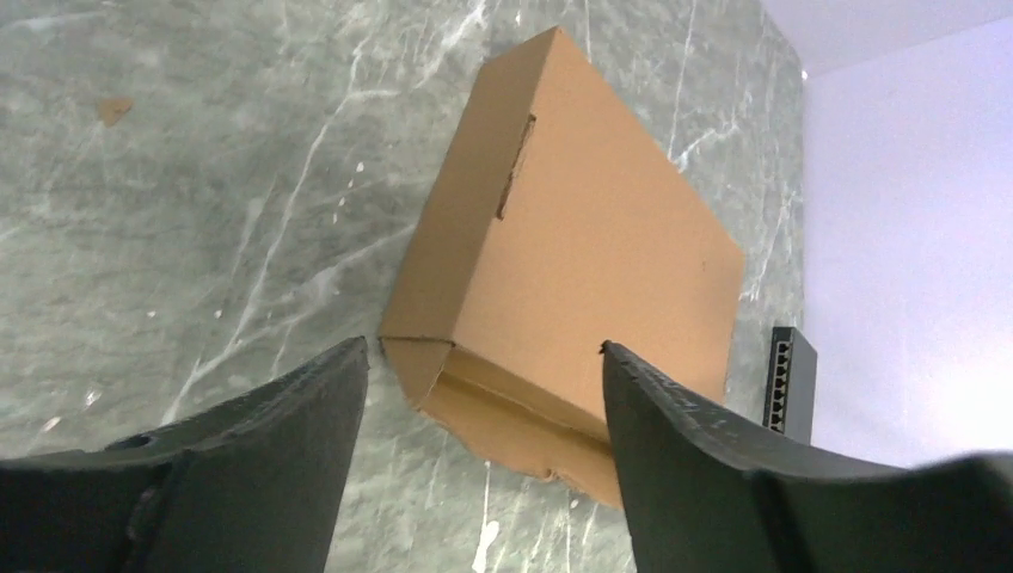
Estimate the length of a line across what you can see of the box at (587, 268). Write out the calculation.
Real size ≈ 21.5 cm
Edges: (508, 467), (643, 129)
Apparent size = √((643 - 508)² + (467 - 129)²) = 364 px
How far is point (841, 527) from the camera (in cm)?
5.0
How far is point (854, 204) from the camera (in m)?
0.755
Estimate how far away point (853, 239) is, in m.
0.749
